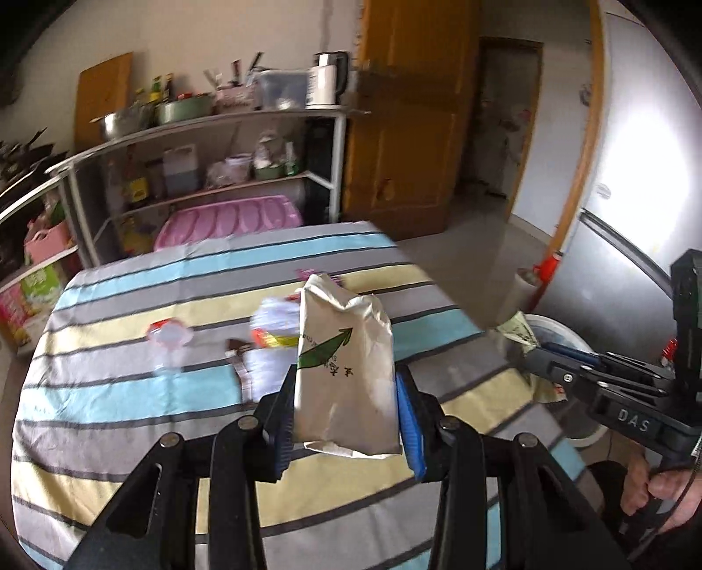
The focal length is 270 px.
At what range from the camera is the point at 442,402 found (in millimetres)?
215

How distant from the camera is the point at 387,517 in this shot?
139mm

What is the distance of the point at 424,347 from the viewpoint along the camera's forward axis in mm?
264

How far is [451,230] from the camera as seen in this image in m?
1.792

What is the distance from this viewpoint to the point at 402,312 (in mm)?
302

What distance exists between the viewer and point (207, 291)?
30.3 cm

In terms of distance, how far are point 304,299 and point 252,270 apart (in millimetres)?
248

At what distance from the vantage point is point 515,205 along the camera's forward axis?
6.991ft

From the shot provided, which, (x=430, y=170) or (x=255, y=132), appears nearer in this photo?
(x=255, y=132)

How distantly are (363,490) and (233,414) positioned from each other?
0.381 feet

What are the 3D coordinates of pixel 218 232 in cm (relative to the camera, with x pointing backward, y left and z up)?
(-82.4, 43.6, 23.5)

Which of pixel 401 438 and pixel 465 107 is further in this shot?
pixel 465 107

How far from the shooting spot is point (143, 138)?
0.587 meters

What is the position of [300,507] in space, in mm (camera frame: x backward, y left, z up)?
(-141, 31, -139)

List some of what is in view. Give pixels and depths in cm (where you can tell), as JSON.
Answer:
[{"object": "brown wrapper", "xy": [241, 364]}, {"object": "striped tablecloth", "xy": [131, 394], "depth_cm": 18.1}, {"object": "green arrow", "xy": [322, 354], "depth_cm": 10.8}, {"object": "red lid", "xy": [159, 326]}]

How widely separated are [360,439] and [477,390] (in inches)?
7.03

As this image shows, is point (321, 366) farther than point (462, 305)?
No

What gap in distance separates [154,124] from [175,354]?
3.185ft
